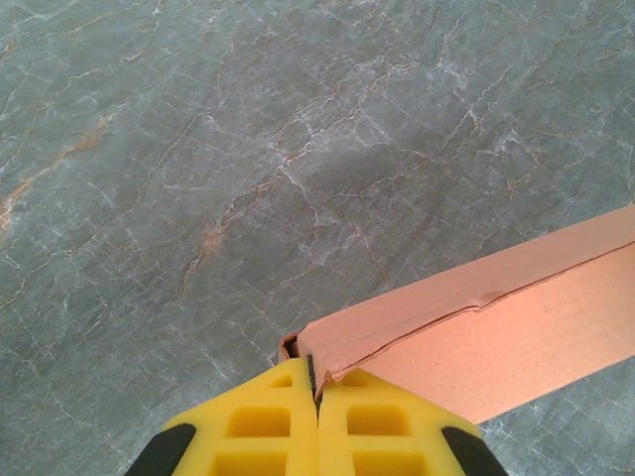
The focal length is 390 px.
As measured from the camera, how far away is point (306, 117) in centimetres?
25.6

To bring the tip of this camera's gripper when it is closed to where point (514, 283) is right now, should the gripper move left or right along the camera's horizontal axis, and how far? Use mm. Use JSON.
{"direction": "right", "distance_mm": 48}

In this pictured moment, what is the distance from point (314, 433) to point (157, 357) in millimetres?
161

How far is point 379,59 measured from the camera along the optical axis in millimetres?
279

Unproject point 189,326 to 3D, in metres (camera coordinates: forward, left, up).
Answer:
(0.205, 0.065, -0.046)

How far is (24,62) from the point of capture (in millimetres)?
247

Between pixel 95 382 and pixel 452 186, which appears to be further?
pixel 452 186

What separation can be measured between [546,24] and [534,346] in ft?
1.032

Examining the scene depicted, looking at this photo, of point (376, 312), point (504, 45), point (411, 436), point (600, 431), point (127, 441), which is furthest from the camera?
point (504, 45)

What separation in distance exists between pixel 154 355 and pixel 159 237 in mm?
64

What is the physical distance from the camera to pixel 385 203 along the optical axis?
0.241 metres

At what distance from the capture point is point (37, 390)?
0.615 feet

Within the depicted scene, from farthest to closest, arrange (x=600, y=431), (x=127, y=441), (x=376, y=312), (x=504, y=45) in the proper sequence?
(x=504, y=45) → (x=600, y=431) → (x=127, y=441) → (x=376, y=312)

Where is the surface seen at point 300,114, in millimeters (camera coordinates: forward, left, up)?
(257, 8, 82)

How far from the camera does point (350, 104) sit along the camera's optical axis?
0.263 meters

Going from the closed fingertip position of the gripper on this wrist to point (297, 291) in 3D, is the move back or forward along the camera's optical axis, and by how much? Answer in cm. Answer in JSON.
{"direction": "forward", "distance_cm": 12.4}

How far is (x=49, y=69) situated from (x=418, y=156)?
9.61 inches

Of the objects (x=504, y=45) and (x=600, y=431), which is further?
(x=504, y=45)

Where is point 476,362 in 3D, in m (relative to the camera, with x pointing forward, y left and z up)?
(0.102, -0.043, -0.033)

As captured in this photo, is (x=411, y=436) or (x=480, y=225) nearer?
(x=411, y=436)

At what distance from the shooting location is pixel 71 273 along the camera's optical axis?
207 mm

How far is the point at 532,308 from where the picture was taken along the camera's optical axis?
102mm

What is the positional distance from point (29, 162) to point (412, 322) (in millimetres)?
242

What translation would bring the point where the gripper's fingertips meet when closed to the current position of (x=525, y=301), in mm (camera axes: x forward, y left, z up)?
(7, -54, 18)

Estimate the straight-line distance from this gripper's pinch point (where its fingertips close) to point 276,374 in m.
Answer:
0.016

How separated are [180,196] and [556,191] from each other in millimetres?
242

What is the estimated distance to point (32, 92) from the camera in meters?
0.241
